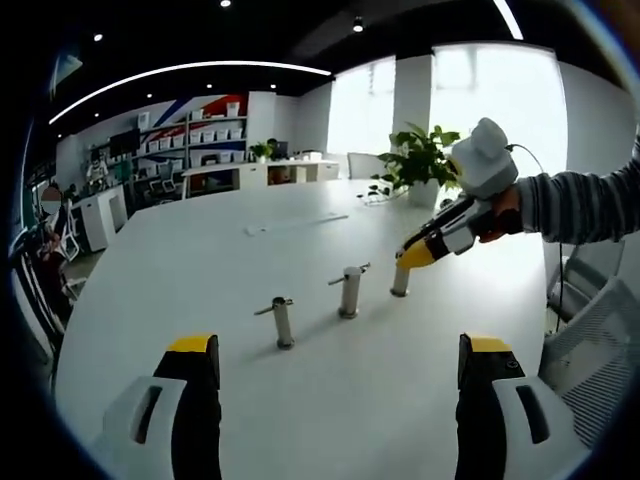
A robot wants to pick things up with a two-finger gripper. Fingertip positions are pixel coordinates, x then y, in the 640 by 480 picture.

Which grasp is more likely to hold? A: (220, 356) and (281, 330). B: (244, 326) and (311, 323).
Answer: B

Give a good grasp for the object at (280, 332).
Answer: [[247, 324], [308, 320]]

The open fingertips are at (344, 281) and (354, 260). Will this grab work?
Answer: No

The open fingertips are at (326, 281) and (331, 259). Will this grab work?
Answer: No

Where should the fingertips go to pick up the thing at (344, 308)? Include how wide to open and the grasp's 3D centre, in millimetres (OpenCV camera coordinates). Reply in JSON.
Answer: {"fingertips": [[330, 279], [362, 299]], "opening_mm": 53, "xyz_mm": [14, 53, 251]}

